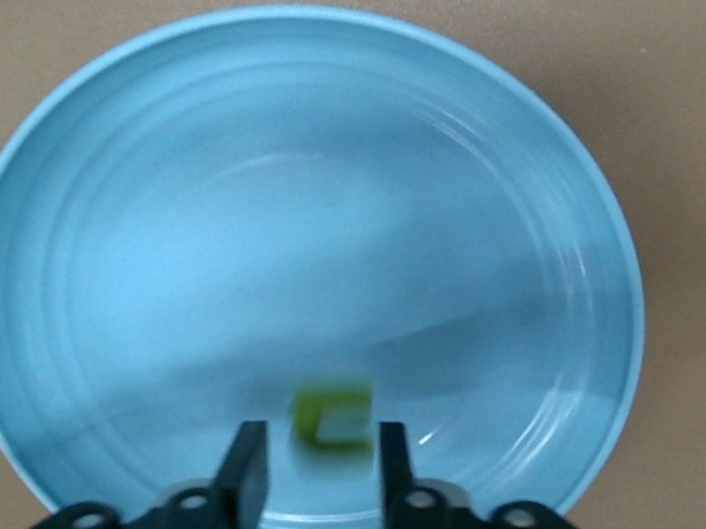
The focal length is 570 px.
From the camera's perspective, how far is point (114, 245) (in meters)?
0.174

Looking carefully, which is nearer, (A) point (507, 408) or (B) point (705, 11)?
(B) point (705, 11)

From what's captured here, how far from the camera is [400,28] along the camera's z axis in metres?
0.138

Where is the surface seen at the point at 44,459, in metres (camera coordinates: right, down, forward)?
(-0.099, 0.062, 0.185)

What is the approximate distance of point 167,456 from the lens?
20.0cm

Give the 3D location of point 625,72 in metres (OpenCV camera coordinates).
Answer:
(0.078, -0.055, 0.160)

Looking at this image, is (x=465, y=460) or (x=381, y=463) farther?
(x=465, y=460)

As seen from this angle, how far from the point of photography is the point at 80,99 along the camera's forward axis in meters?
0.147

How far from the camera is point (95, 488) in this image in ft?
0.635

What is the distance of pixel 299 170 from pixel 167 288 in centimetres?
5.7

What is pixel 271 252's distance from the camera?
175 mm

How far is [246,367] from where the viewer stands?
189 mm

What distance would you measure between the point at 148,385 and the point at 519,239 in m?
0.129

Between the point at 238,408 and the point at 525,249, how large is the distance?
107 millimetres

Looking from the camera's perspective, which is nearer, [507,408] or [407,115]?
[407,115]

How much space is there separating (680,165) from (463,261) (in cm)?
7.1

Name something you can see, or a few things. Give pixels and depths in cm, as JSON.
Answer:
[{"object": "blue plate", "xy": [176, 202], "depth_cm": 17.0}]

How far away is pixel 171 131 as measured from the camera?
6.29 inches
